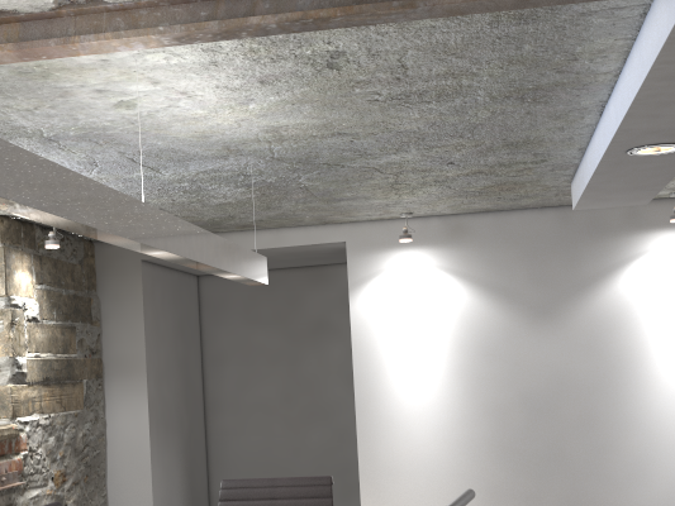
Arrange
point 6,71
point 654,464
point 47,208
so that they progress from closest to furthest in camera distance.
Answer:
1. point 47,208
2. point 6,71
3. point 654,464

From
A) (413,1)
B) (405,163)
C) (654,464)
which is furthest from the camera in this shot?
(654,464)

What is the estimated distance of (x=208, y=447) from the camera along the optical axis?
8196 millimetres

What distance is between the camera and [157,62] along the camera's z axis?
313 cm

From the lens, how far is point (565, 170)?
5.39 m

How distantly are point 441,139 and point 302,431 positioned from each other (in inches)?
161

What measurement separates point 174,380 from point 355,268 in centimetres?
159

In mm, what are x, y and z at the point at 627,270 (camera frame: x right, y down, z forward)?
(1677, 103, 6578)

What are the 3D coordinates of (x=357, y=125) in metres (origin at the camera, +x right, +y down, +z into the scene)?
(0.07, -0.46, 4.12)

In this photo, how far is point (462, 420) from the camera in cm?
662

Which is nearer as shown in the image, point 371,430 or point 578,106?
point 578,106

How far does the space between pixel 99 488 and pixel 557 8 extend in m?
4.80

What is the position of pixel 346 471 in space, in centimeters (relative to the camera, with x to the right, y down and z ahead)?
(6, 158, 804)

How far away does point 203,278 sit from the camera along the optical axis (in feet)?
27.3

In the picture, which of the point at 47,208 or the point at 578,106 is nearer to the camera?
the point at 47,208

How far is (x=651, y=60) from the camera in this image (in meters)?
2.96

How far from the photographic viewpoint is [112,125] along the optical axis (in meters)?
3.87

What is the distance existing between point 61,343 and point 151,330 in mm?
869

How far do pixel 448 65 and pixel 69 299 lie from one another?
12.3 feet

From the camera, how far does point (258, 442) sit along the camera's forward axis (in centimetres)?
815

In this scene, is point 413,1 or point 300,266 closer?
point 413,1

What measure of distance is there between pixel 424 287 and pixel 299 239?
817mm

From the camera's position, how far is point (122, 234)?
274 centimetres
